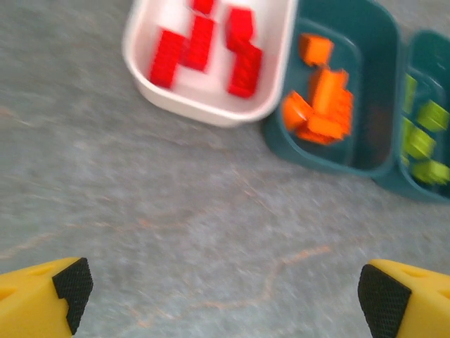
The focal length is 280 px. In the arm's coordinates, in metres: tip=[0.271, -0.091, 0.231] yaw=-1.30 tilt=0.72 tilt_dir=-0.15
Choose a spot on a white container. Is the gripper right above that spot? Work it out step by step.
White container: at (185, 101)
Going straight down, the gripper lands at: (160, 239)
Gap right in the picture ≈ 0.013 m
Gap up in the picture ≈ 0.131 m
Picture right, in the arm's axes = (cos(yaw), sin(yaw)) = (cos(-1.30), sin(-1.30)) = (0.267, -0.964)
Picture up, in the arm's axes = (-sin(yaw), cos(yaw)) = (0.964, 0.267)
Move = gap right × picture right + gap up × picture up = 0.013 × (0.267, -0.964) + 0.131 × (0.964, 0.267) = (0.130, 0.022) m
Target = tip + move = (0.271, -0.091) + (0.130, 0.022) = (0.401, -0.069) m
Distance to move = √(0.130² + 0.022²) = 0.132 m
Lined up (within 0.02 m)? 0.132 ≥ 0.02, so no
